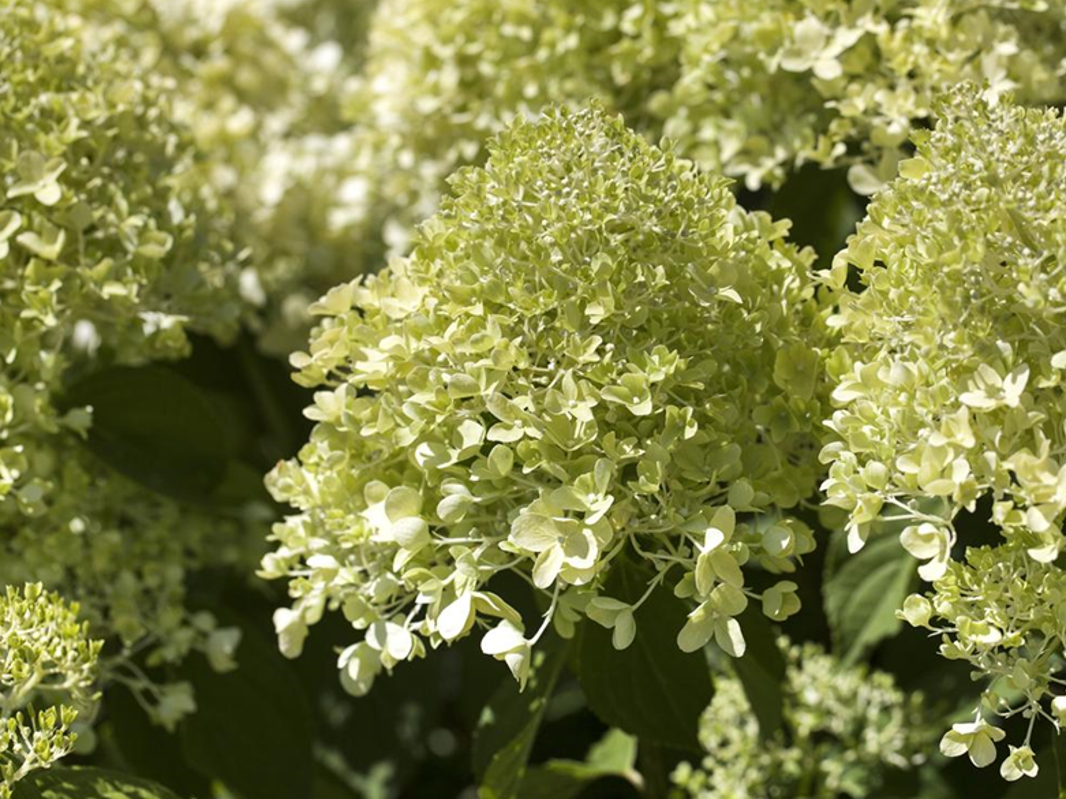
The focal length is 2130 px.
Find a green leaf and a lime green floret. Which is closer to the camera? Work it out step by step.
Green leaf: at (644, 668), depth ~ 65.4 cm
Lime green floret: at (554, 407), depth ~ 56.4 cm
Comparison: 56.4 < 65.4
Answer: lime green floret
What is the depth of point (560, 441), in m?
0.56
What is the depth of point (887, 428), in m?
0.56
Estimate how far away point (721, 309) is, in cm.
59.2
